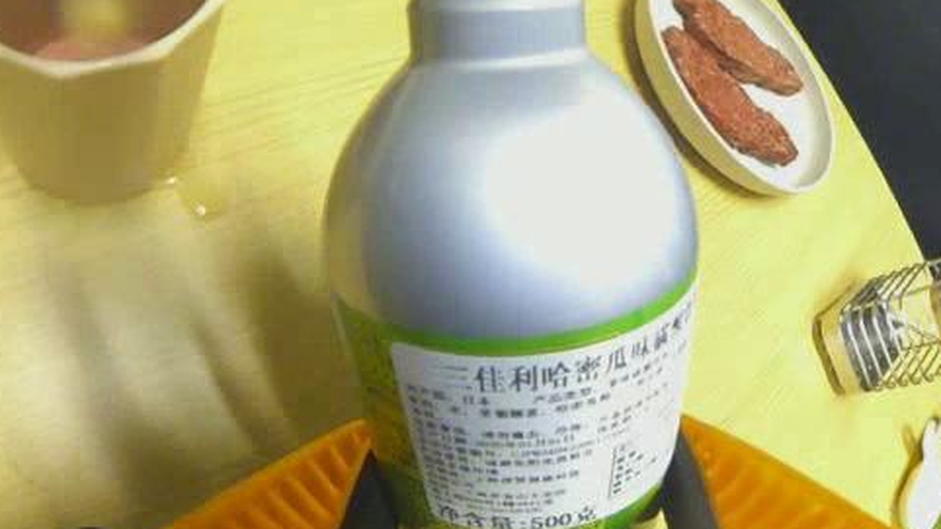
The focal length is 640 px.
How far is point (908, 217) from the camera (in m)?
0.623
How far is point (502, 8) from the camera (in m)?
0.086
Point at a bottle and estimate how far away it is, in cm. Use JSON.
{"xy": [516, 231], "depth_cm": 8.0}
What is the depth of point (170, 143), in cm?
19.7
